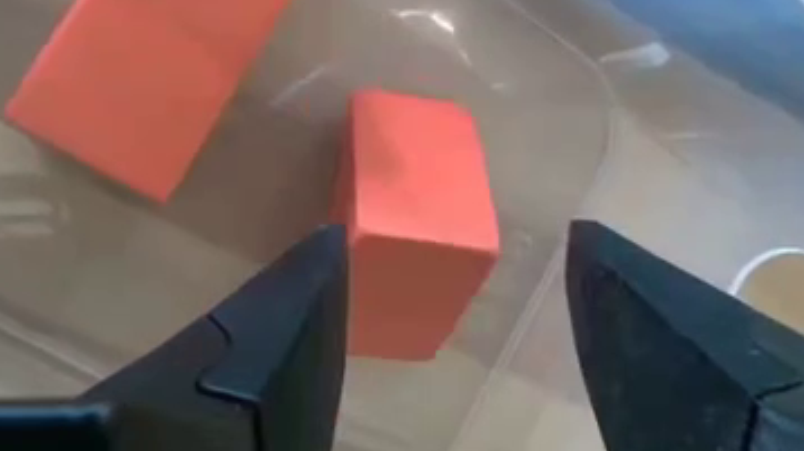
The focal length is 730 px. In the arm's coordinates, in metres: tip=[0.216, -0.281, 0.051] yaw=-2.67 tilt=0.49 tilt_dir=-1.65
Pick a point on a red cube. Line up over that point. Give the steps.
Red cube: pixel (416, 221)
Spot straight below the gripper: (415, 235)
Error right in the image ≈ 0.000 m
Error up in the image ≈ 0.002 m
Image right, in the arm's axes = (cos(yaw), sin(yaw)) = (cos(-2.67), sin(-2.67)) = (-0.891, -0.454)
Image up, in the arm's axes = (-sin(yaw), cos(yaw)) = (0.454, -0.891)
Move = error right · image right + error up · image up = 0.000 · (-0.891, -0.454) + 0.002 · (0.454, -0.891) = (0.001, -0.002) m
New position = tip + move = (0.216, -0.281) + (0.001, -0.002) = (0.217, -0.283) m
Length of the move = √(0.001² + (-0.002)²) = 0.002 m
Lined up before moving (within 0.02 m)? 0.002 < 0.02, so yes
